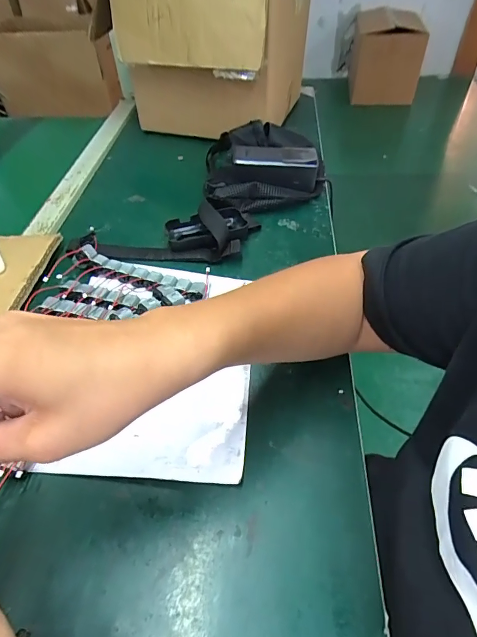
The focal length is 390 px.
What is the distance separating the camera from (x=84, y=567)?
291 millimetres

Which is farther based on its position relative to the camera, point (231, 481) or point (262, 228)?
point (262, 228)

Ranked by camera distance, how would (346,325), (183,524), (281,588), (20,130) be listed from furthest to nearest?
1. (20,130)
2. (346,325)
3. (183,524)
4. (281,588)

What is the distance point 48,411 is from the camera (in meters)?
0.192

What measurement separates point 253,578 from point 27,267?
0.407m

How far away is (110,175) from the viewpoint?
26.88 inches

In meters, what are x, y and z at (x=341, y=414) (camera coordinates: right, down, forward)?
(0.099, 0.093, 0.377)

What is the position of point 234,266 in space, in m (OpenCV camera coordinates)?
(-0.005, -0.068, 0.511)

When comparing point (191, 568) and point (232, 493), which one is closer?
point (191, 568)

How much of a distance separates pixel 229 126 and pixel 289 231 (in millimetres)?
351

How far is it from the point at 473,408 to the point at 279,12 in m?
0.668

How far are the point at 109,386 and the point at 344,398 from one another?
0.256m

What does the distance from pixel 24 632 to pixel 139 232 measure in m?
0.452

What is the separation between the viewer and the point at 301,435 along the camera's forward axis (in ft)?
1.188

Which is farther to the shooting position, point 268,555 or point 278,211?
point 278,211

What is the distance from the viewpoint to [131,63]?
65.7 cm

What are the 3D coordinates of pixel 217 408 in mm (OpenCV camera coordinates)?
(-21, 88, 381)

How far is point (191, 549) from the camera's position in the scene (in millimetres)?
297

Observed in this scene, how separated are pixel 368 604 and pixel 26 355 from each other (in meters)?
0.281

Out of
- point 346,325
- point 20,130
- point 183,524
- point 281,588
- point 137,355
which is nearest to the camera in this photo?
point 137,355

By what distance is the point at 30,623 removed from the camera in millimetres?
266

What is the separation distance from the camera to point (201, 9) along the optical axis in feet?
1.884

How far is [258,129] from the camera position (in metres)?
0.682
